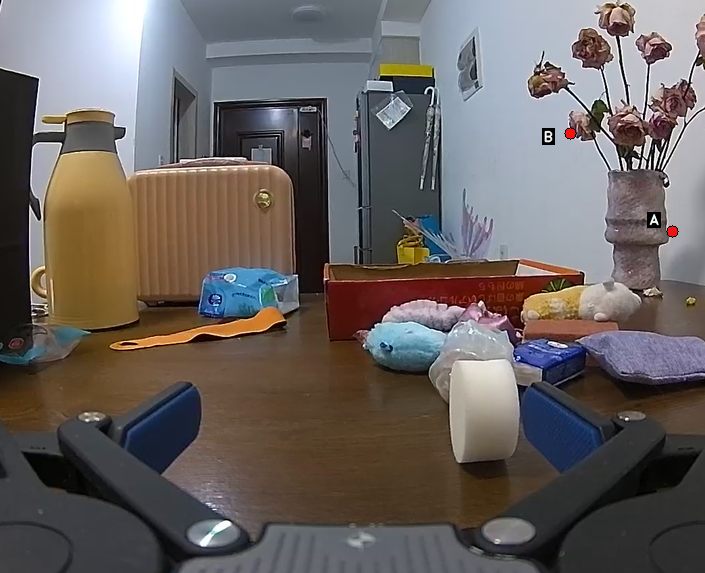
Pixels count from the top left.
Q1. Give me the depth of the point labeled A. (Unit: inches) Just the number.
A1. 41.0

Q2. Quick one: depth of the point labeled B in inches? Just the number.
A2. 60.6

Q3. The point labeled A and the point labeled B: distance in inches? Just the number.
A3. 24.8

